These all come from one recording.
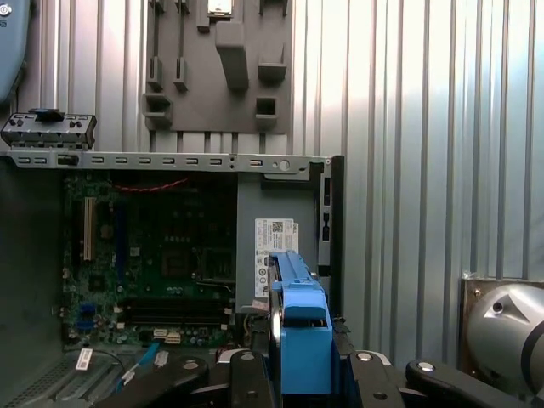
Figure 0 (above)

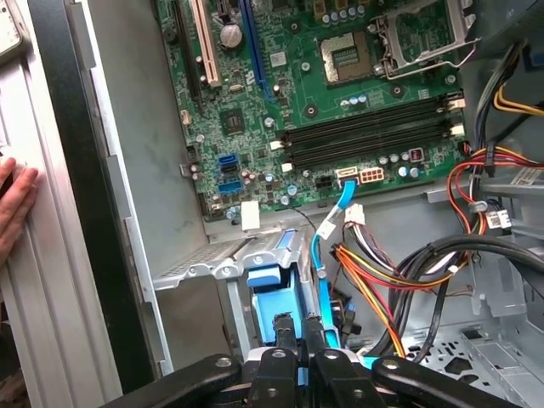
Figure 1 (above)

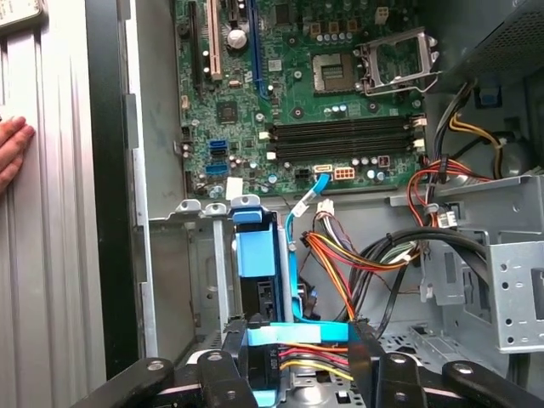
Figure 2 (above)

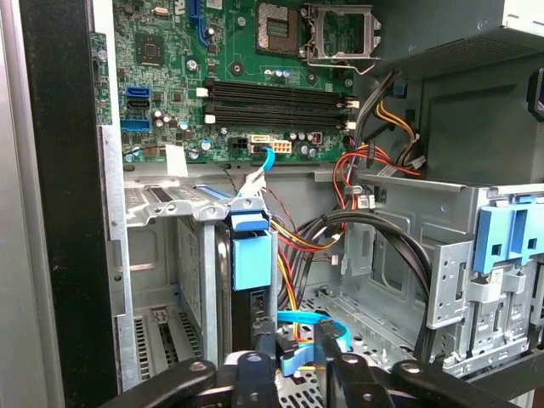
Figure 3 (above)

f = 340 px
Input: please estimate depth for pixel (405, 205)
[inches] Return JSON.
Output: {"estimate_in": 11.7}
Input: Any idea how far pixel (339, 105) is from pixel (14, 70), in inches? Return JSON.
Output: {"estimate_in": 10.9}
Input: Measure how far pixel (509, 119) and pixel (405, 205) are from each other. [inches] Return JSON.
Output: {"estimate_in": 5.2}
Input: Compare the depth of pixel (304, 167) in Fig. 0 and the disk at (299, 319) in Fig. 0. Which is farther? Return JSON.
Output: {"estimate": "pixel (304, 167) in Fig. 0"}
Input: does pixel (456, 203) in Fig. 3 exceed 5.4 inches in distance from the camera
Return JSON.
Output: {"estimate": true}
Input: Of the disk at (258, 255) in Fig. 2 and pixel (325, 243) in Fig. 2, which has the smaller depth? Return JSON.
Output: {"estimate": "disk at (258, 255) in Fig. 2"}
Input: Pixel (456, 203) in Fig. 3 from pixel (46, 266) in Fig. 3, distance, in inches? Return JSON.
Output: {"estimate_in": 10.1}
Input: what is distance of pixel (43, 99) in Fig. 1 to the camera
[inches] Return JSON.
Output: {"estimate_in": 14.0}
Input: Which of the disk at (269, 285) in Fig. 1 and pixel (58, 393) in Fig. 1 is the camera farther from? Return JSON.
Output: {"estimate": "pixel (58, 393) in Fig. 1"}
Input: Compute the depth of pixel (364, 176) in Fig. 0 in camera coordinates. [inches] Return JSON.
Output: {"estimate_in": 19.2}
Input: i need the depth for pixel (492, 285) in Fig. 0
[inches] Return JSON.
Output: {"estimate_in": 19.1}
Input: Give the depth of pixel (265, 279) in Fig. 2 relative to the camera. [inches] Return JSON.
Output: {"estimate_in": 8.0}
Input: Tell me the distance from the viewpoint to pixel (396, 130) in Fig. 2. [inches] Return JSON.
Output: {"estimate_in": 13.1}
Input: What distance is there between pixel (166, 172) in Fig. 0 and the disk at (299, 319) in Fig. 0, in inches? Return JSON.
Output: {"estimate_in": 9.1}
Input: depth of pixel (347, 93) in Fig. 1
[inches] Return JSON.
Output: {"estimate_in": 11.7}
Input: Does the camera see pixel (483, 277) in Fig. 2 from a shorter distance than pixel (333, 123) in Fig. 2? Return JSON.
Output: {"estimate": true}
